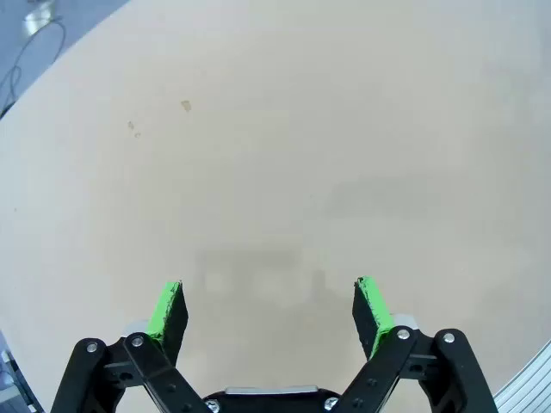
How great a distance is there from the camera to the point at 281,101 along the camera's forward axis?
25.7 centimetres

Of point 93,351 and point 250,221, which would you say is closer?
point 93,351

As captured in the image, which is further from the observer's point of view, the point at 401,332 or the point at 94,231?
the point at 94,231

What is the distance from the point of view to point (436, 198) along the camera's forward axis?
23.7 centimetres

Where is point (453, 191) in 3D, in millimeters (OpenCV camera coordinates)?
(151, -16, 236)

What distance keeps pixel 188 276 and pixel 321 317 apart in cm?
11.5

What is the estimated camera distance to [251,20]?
0.268 metres

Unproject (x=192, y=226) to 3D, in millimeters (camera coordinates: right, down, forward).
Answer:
(-69, 13, 254)

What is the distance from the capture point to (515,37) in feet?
0.788

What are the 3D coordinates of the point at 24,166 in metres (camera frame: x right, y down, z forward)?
(-0.298, -0.053, 0.282)

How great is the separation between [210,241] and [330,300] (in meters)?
0.108

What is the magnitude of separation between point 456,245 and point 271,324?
0.169 metres

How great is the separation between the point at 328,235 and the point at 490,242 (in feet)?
0.487

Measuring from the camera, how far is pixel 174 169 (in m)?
0.260

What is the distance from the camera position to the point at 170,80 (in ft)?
0.884

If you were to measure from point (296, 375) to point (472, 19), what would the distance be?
15.84 inches

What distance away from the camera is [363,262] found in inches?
9.39

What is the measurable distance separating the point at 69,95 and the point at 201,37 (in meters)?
0.166

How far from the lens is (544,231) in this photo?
22.2 centimetres

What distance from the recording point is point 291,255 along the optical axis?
0.245 metres

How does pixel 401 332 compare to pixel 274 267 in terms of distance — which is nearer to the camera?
pixel 401 332
